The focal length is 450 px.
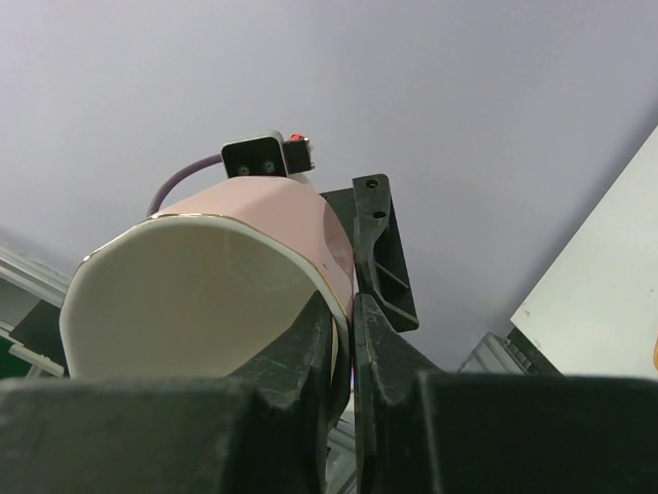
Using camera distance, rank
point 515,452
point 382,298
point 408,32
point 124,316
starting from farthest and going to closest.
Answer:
point 408,32
point 382,298
point 124,316
point 515,452

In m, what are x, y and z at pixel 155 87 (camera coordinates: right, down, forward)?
(-0.249, -0.229, 0.653)

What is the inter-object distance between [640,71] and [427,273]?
17.64 inches

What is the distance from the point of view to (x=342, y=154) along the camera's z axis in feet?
2.23

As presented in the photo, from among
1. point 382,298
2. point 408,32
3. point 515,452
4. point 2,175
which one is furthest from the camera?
point 2,175

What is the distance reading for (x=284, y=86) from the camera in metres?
0.65

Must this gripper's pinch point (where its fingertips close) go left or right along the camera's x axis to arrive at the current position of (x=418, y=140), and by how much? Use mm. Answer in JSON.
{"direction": "right", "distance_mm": 134}

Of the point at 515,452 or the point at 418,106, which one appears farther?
the point at 418,106

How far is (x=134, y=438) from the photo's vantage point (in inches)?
1.24

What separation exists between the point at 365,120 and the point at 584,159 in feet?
1.16

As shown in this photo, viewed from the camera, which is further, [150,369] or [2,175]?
[2,175]

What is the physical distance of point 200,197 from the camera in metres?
0.14

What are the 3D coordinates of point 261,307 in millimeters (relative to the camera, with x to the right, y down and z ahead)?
(-27, 25, 185)

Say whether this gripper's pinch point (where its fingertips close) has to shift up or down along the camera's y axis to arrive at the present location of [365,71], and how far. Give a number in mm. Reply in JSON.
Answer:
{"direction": "up", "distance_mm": 274}

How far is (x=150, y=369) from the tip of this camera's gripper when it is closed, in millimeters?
71

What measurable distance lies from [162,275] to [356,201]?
0.14 m

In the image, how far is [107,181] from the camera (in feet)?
2.26

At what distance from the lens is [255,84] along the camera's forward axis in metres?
0.65

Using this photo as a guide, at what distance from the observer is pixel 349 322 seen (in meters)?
0.12

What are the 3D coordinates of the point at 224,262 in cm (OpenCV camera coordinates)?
(-4.0, 0.6, 17.5)

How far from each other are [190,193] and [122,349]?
1.881ft

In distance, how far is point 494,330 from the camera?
0.76 meters

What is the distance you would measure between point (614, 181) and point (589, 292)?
218 millimetres

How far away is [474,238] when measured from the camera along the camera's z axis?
0.71 metres

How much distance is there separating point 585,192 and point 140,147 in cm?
69.7

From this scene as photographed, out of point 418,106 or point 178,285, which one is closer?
point 178,285

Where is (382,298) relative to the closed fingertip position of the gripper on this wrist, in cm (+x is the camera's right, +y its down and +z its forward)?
(2.2, 0.7, 6.8)
